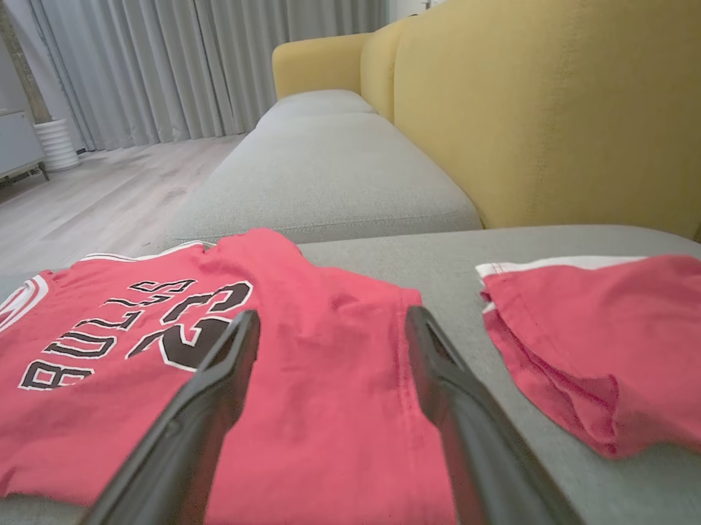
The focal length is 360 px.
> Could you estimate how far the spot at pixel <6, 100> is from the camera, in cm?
roughly 249.8 centimetres
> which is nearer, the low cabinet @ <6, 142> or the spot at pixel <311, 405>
the spot at pixel <311, 405>
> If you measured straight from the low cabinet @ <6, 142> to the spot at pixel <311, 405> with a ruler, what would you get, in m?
roughly 3.029 metres
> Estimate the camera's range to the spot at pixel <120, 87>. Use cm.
roughly 319.0 centimetres
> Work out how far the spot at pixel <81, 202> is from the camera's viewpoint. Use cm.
roughly 196.5 centimetres
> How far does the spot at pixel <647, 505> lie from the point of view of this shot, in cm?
roughly 15.7 centimetres
